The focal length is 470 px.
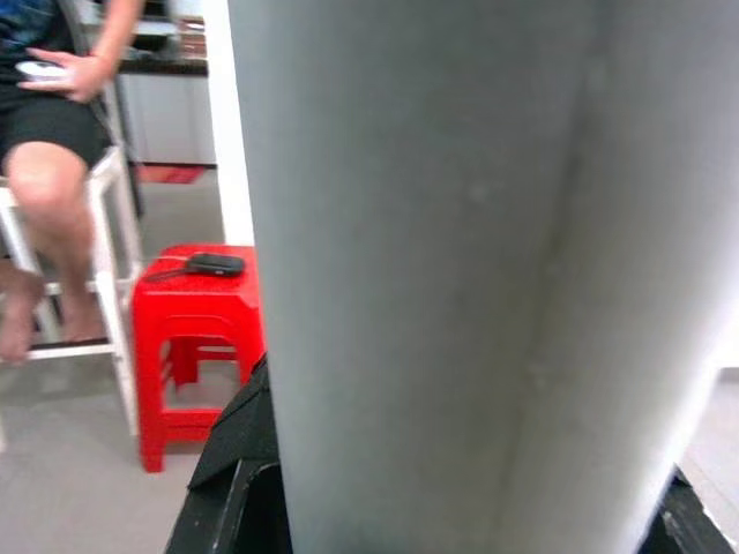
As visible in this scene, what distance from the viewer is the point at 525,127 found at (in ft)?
0.133

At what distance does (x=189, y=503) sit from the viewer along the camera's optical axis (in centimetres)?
6.0

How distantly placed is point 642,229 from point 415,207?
2.1 centimetres

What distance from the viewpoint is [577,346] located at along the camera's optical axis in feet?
0.156

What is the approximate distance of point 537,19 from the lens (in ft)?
0.130

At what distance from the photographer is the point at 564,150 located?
4.1 centimetres

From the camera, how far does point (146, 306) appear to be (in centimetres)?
86.9

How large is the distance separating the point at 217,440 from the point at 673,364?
0.061m

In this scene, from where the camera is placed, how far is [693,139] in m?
0.042

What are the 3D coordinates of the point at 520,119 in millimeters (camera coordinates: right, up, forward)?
(13, 13, 41)

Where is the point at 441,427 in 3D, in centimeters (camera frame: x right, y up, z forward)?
(0.8, -1.7, 5.2)

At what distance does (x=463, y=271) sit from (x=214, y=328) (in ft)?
3.019

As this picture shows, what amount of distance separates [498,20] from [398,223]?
2.0 cm

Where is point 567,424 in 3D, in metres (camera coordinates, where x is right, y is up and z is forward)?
(0.022, -0.017, 0.051)

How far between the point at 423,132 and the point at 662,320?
31mm

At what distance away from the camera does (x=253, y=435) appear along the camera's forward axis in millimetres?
66

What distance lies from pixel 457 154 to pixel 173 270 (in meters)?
0.979

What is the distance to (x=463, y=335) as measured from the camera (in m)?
0.047
